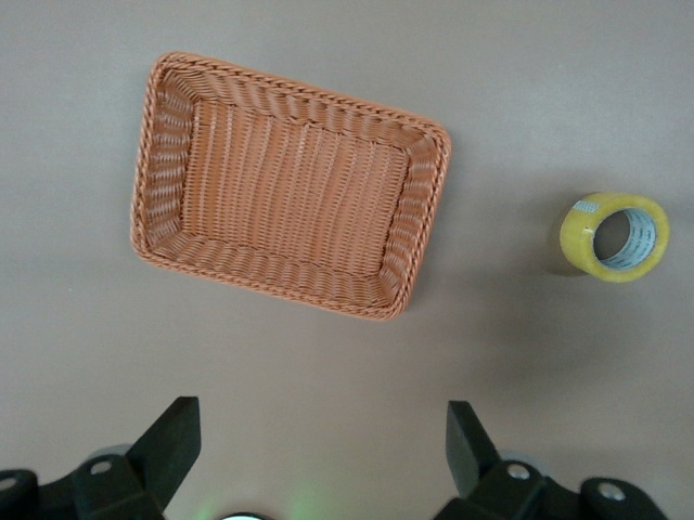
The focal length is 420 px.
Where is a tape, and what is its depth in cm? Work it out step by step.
Location: (644, 248)
Edge pixels: (608, 281), (620, 193)
Span in the image = √((620 − 608)² + (281 − 193)²) = 89 px
Physical span ≈ 11.1 cm
Distance = focal length × physical span ÷ span in the image = 420 × 11.1 ÷ 89 = 52.4 cm
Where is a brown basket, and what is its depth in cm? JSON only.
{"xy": [280, 186], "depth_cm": 54.5}
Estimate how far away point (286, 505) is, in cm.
67.5
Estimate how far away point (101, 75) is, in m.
0.514
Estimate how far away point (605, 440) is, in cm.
64.3
